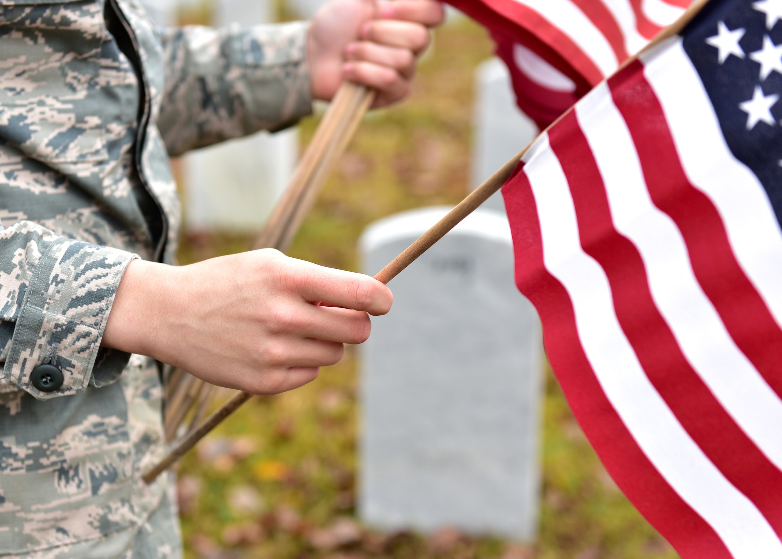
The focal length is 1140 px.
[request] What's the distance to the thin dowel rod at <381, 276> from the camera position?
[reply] 0.531 meters
